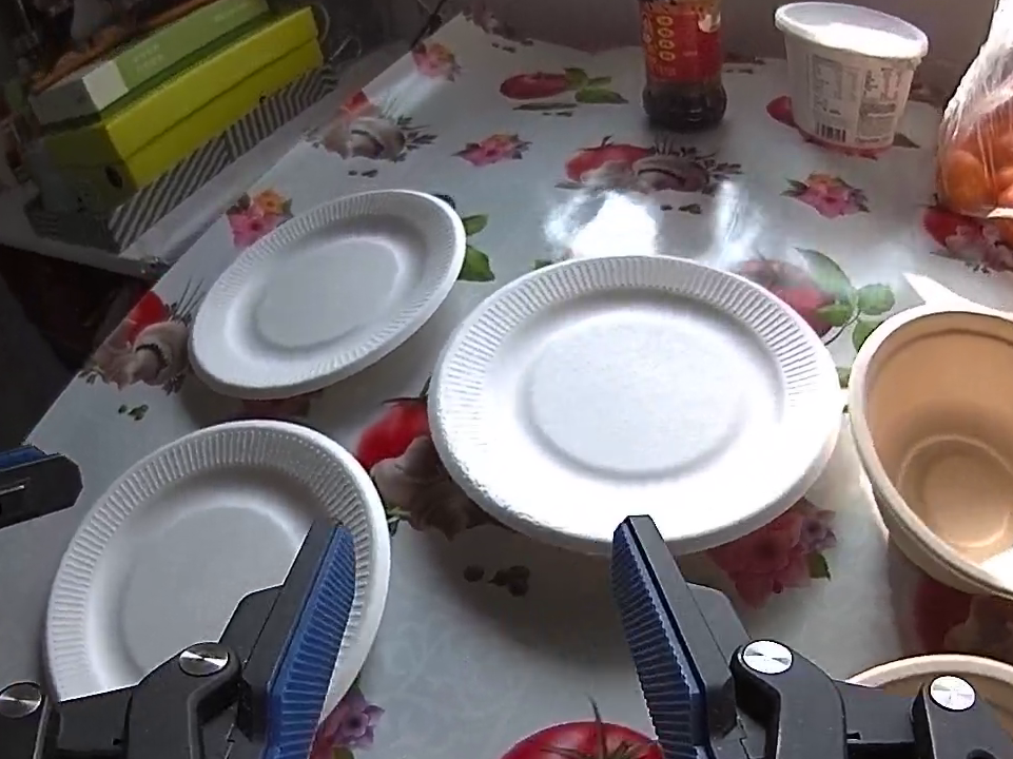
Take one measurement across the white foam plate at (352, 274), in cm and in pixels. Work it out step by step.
True size ≈ 17.4 cm
Opposite edges: (191, 358), (462, 229)
Apparent size = √((462 - 191)² + (358 - 229)²) = 300 px
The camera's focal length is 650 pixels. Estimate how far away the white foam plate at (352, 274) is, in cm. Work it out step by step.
Depth = focal length · true size / apparent size = 650 · 17.4 / 300 = 37.7 cm
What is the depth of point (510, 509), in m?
0.230
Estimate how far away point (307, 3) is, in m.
0.634
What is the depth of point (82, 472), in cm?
32.1
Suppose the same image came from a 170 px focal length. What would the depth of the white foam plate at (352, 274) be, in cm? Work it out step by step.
Depth = focal length · true size / apparent size = 170 · 17.4 / 300 = 9.9 cm
